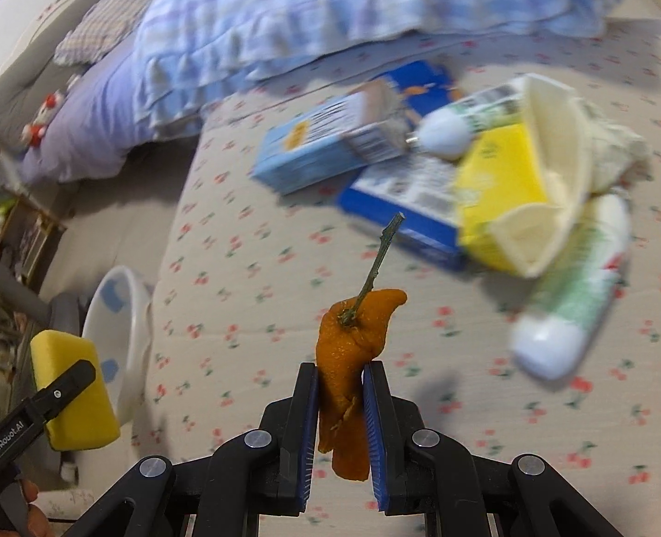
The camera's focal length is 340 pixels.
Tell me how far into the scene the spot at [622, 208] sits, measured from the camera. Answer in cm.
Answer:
14.1 centimetres
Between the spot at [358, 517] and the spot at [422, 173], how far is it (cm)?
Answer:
21.3 centimetres
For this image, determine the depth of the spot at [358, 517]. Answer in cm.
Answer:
16.1 centimetres
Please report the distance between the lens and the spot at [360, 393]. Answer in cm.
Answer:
9.7 centimetres
